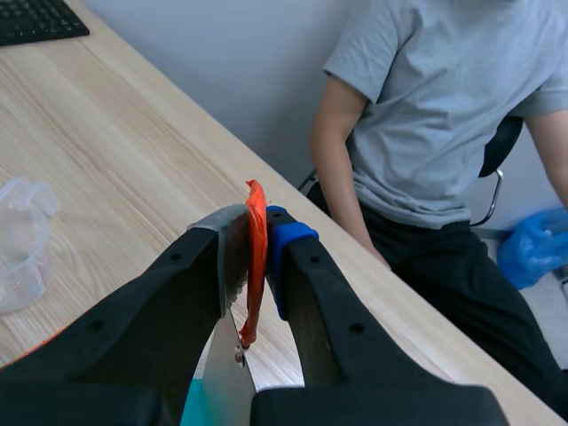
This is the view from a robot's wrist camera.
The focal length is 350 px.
The camera is separated from the surface at column 259, row 30 by 813 millimeters.
From the lens, the keyboard at column 35, row 18 is about 618 millimeters away.
The direct distance between the surface at column 117, row 151 and the desk at column 134, row 151 works out to 23 millimeters.
The 3D distance between the keyboard at column 35, row 18 and the surface at column 121, row 81 comes to 201 millimeters.
Checking the desk at column 134, row 151 against the seated person at column 444, row 116, the farther from the camera turns out to be the seated person.
The straight-line distance between the seated person at column 444, row 116 and the surface at column 259, row 30 is 464 millimeters.
Out of the surface at column 117, row 151 and the surface at column 251, row 148, the one further from the camera is the surface at column 251, row 148.
The z-distance from the camera to the surface at column 121, row 81 is 605 millimeters.
